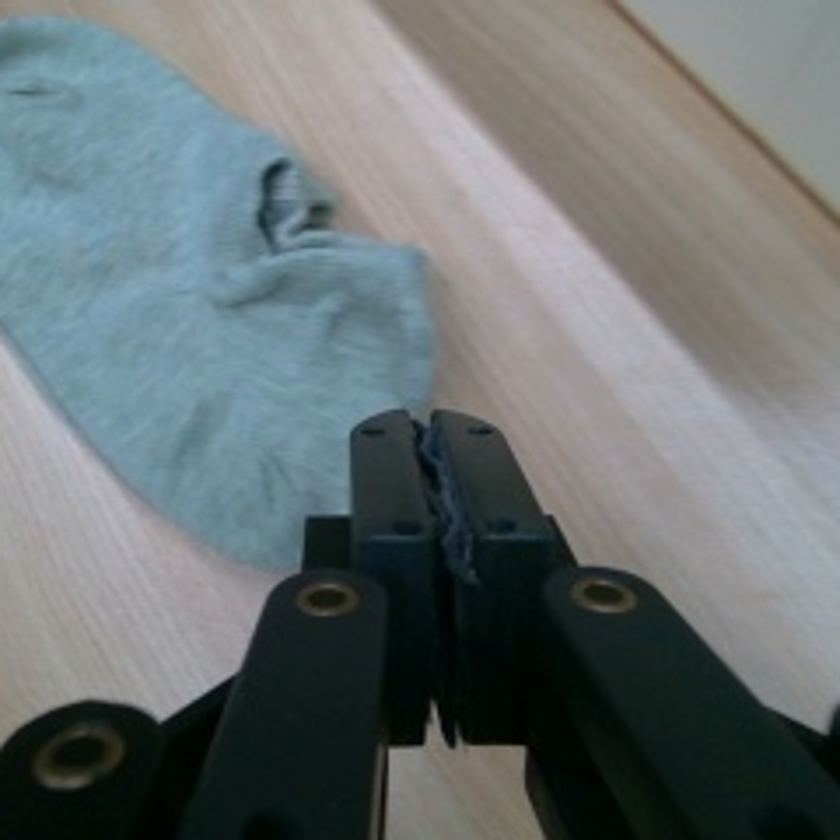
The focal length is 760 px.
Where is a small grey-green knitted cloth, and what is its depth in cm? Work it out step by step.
Pixel: (215, 323)
Endpoints: (50, 396), (259, 133)
Size in pixels = sqrt((259 - 50)^2 + (396 - 133)^2) = 336 px
True size: about 8.1 cm
Depth = focal length * true size / size in pixels = 760 * 8.1 / 336 = 18.3 cm
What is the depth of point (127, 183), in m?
0.187
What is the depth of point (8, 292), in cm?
18.9
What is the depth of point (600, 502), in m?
0.160
